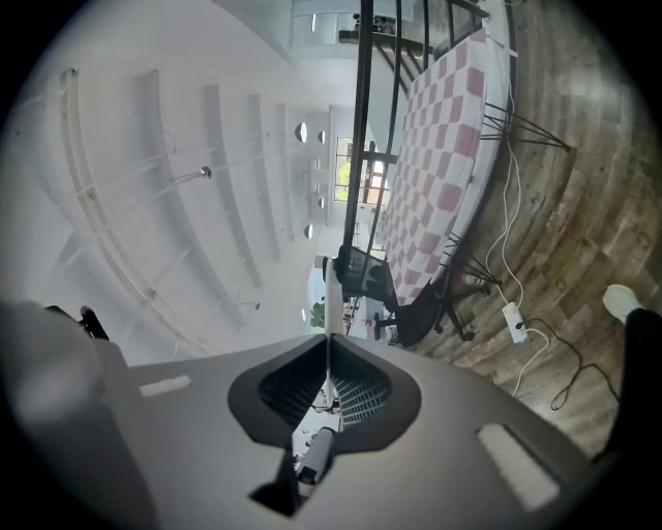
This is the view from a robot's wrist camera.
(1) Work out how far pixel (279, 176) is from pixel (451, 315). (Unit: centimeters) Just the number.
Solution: 582.9
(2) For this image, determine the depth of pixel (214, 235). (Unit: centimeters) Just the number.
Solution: 301.7
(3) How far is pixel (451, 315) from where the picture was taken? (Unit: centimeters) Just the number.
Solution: 110.8
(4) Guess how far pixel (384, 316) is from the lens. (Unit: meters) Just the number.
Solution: 1.440
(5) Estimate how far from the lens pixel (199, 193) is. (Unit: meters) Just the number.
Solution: 2.408
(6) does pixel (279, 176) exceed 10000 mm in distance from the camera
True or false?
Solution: False
